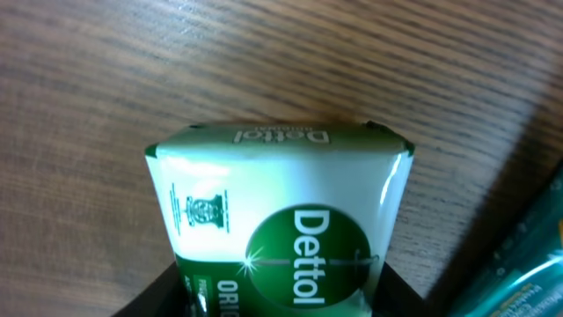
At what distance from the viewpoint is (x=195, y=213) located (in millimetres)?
61

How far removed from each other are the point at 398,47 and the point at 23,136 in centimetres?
11.2

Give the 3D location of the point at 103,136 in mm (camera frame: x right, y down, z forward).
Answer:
(-54, -7, 85)

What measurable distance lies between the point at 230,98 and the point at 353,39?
0.121 ft

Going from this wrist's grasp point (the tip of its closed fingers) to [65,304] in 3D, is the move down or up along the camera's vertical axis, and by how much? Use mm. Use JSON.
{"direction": "down", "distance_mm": 22}

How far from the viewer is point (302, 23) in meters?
0.07

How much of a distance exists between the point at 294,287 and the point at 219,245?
20 millimetres

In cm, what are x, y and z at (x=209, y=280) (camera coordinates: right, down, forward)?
(-1.7, 2.8, 6.7)

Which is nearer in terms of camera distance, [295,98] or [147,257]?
[295,98]

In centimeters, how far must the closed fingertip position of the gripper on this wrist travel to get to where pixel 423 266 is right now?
5.1

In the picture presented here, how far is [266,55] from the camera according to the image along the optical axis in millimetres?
76

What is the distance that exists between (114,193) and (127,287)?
0.04 m

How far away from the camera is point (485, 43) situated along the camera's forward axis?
0.246 ft

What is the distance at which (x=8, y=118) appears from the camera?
83 millimetres

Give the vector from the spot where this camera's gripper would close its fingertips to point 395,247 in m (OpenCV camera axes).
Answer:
(0.039, -0.003, 0.002)

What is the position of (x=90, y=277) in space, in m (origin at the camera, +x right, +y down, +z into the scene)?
(-0.071, 0.044, 0.104)

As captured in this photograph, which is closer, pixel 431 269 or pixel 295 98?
pixel 295 98

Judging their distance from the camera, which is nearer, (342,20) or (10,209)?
(342,20)

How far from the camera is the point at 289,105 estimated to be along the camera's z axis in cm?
8.1

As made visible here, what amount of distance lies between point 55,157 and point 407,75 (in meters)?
0.11

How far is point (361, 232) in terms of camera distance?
62mm

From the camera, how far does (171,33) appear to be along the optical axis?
0.07 metres

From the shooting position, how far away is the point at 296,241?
0.206 feet

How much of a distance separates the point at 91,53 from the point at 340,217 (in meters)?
0.08

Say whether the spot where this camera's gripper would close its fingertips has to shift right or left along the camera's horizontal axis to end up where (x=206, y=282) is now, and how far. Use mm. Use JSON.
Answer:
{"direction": "left", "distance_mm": 17}
